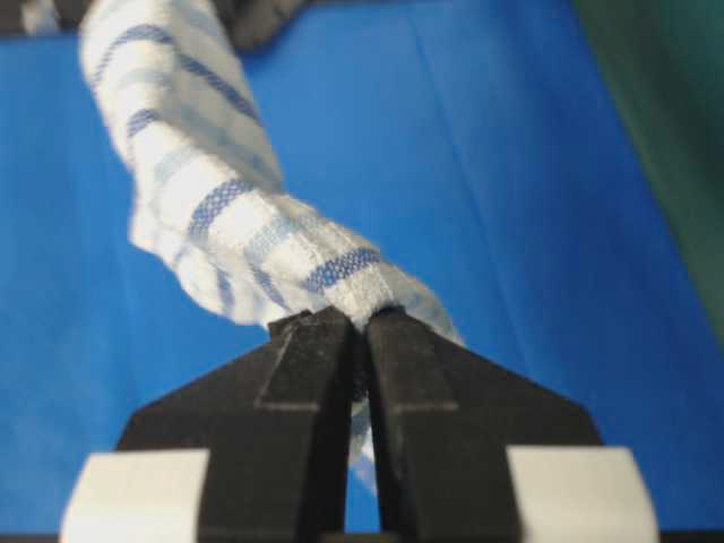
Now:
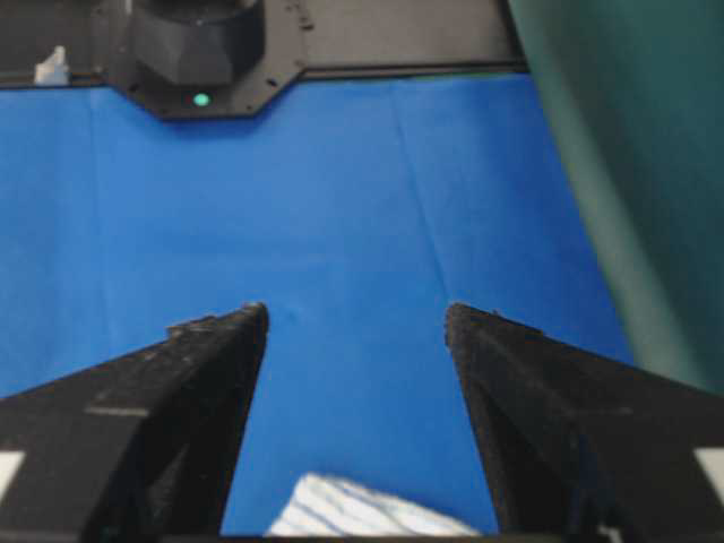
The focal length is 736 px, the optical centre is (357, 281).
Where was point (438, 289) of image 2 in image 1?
[473, 225]
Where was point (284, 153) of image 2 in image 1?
[297, 88]
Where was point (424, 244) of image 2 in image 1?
[456, 178]
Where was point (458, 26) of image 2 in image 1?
out of view
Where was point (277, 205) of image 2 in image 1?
[293, 144]
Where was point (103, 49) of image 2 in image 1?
out of view
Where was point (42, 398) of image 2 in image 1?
on the gripper
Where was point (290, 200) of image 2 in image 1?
[306, 138]
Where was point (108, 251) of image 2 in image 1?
[112, 203]
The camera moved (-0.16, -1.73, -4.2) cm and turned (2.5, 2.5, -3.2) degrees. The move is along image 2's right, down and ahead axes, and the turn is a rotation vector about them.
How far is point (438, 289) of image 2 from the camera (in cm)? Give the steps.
In image 1: (473, 225)
Lens distortion: small
With the camera's turn undone = (473, 225) rotated by (-2.5, -2.5, 3.2) degrees = (442, 263)
Disparity in y = 263 - 289 = -26 px
Pixels from centre = 263 - 281 = -18 px
Depth = (focal length * move down - pixels from centre * move ahead) / disparity = (736 * (-1.73) - (-18) * (-4.2)) / (-26) = (-1273.28 - 75.6) / (-26) = -1348.88 / (-26) = 51.9 cm
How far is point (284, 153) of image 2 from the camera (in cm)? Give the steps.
In image 1: (297, 88)
Lens distortion: small
With the camera's turn undone = (297, 88) rotated by (-2.5, -2.5, 3.2) degrees = (275, 117)
Disparity in y = 117 - 153 = -36 px
Pixels from centre = 117 - 281 = -164 px
Depth = (focal length * move down - pixels from centre * move ahead) / disparity = (736 * (-1.73) - (-164) * (-4.2)) / (-36) = (-1273.28 - 688.8) / (-36) = -1962.08 / (-36) = 54.5 cm
